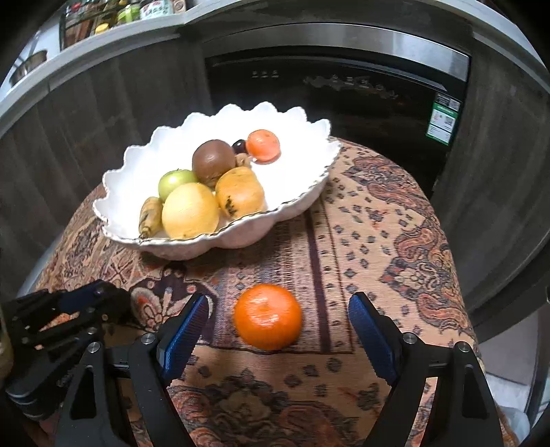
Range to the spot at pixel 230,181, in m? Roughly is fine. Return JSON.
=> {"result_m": 0.20}
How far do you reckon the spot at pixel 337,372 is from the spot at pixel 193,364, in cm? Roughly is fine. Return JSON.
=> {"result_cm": 11}
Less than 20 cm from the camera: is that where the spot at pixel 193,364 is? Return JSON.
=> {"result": true}
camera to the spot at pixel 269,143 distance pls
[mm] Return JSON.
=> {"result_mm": 260}
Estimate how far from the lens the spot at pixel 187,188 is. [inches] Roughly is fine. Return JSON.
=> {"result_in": 7}
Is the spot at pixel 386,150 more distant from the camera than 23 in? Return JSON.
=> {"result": false}
